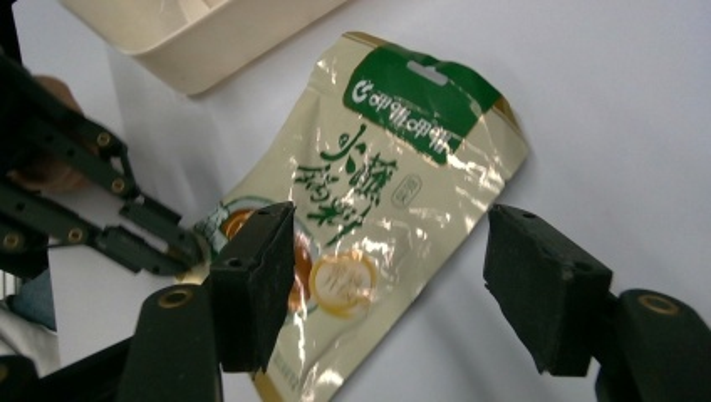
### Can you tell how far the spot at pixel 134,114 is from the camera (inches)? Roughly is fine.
Close to 11 in.

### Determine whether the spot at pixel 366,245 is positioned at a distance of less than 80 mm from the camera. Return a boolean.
False

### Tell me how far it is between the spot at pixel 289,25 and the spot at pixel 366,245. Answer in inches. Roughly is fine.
It's about 6 in.

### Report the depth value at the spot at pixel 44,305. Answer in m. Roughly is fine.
I'd estimate 0.36 m.

